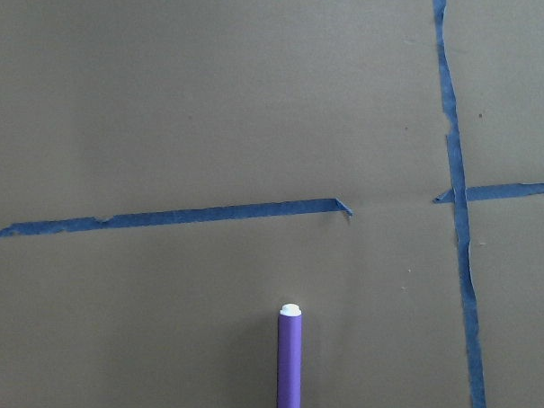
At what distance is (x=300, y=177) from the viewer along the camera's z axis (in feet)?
1.018

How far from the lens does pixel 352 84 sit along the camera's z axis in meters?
0.312

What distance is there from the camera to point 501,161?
0.998 feet

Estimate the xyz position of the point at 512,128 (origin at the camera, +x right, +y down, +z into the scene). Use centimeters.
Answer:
(17.8, -5.5, 30.5)

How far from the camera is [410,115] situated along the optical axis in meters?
0.309

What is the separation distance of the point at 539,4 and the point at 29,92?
1.300 feet

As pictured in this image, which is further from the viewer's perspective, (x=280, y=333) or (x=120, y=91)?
(x=120, y=91)

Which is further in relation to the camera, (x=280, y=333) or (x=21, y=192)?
(x=21, y=192)

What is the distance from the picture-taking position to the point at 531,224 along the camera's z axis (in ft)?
0.988

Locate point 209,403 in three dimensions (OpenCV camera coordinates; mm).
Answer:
(-45, 145, 304)

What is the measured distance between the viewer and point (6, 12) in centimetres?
32.7

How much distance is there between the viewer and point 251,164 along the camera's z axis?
312 mm

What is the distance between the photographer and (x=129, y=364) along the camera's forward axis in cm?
30.8

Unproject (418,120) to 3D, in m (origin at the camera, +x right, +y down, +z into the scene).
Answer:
(0.109, -0.062, 0.308)

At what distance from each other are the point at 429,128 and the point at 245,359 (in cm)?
21.8

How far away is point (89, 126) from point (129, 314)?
0.146 m

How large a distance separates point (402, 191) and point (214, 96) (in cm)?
15.8

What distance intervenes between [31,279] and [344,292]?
9.28 inches

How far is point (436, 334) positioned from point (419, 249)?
0.062 m

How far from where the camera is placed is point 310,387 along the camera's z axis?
0.302 meters
